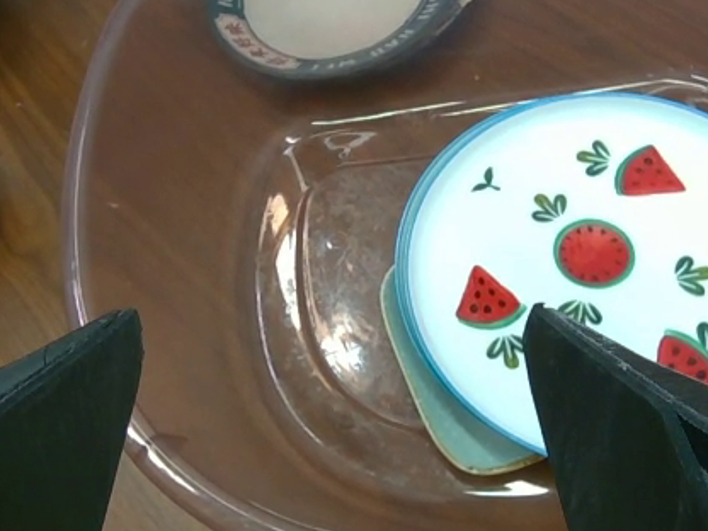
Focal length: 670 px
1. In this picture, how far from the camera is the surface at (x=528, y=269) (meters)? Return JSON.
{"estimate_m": 0.361}
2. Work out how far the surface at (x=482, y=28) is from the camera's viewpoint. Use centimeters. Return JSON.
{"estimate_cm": 49.1}
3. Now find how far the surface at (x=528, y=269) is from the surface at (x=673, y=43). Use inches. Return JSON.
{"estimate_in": 8.7}
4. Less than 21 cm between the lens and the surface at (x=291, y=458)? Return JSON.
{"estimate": false}
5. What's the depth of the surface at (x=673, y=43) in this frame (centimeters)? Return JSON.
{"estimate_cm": 45.6}
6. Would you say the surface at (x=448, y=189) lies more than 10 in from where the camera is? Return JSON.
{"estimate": true}
